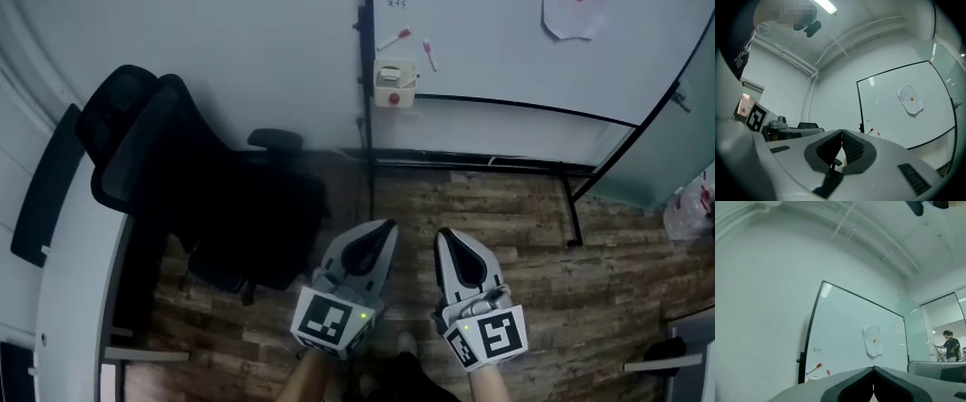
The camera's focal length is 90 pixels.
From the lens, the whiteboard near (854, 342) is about 0.68 meters away.
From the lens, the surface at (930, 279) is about 1.67 meters away.
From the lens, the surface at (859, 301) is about 0.90 meters away.
